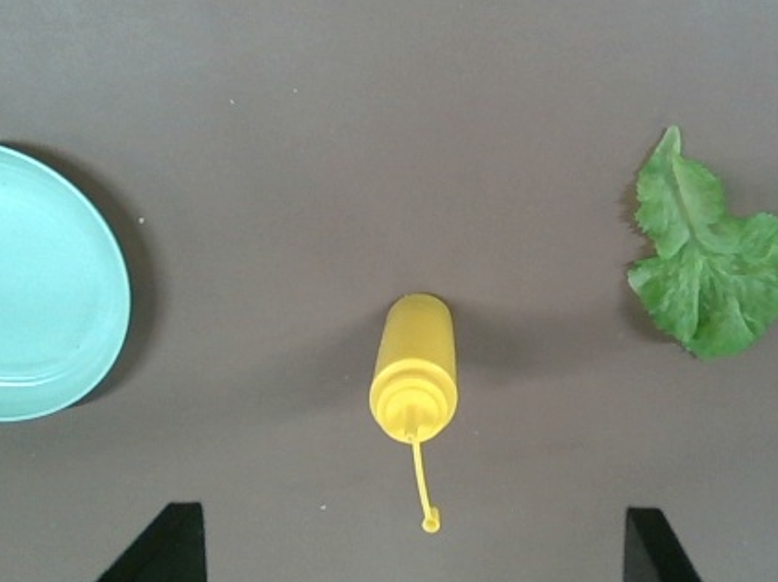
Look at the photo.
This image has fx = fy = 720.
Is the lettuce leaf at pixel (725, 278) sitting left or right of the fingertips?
I'd say right.
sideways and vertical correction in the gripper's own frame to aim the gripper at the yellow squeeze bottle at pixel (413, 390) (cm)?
Go 1.6 centimetres to the left and 3.1 centimetres down.
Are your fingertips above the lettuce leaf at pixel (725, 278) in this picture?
No.
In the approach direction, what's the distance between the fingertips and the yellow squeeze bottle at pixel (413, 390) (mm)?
About 209 millimetres along the axis.
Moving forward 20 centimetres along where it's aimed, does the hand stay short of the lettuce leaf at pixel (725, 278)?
yes
